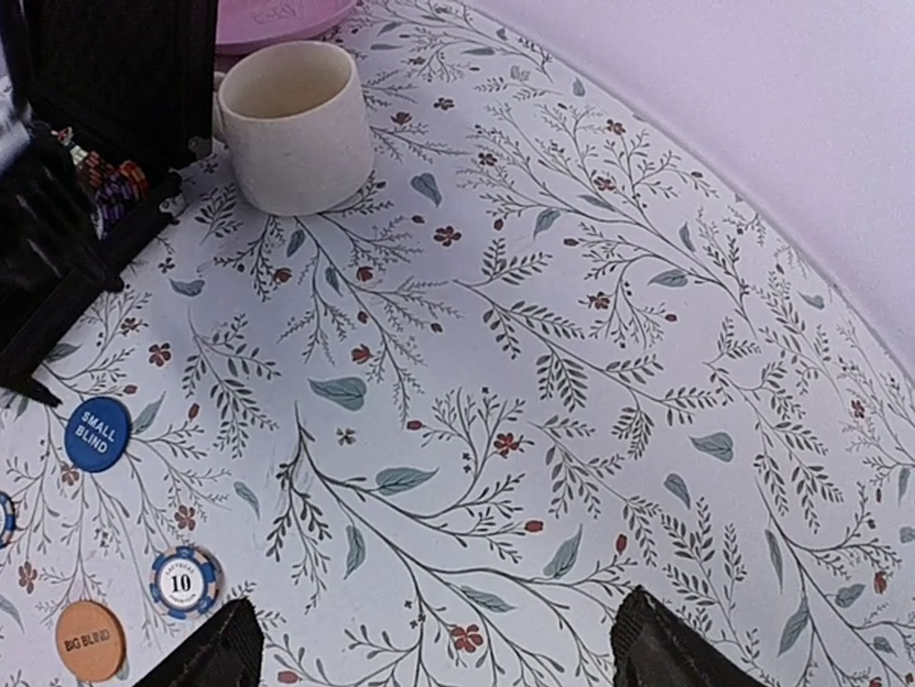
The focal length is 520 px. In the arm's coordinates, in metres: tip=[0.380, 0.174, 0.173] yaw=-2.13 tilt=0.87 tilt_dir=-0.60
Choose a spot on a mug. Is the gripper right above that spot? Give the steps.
Mug: pixel (304, 136)
Spot straight below the gripper: (422, 602)
Gap right in the picture ≈ -0.068 m
Gap up in the picture ≈ 0.246 m
Picture right, in the arm's axes = (cos(yaw), sin(yaw)) = (cos(-2.13), sin(-2.13)) = (-0.531, -0.848)
Picture up, in the arm's axes = (-sin(yaw), cos(yaw)) = (0.848, -0.531)
Move = gap right × picture right + gap up × picture up = -0.068 × (-0.531, -0.848) + 0.246 × (0.848, -0.531) = (0.245, -0.073) m
New position = tip + move = (0.380, 0.174) + (0.245, -0.073) = (0.625, 0.101) m
Length of the move = √(0.245² + (-0.073)²) = 0.256 m
Lined up (within 0.02 m)? 0.256 ≥ 0.02, so no
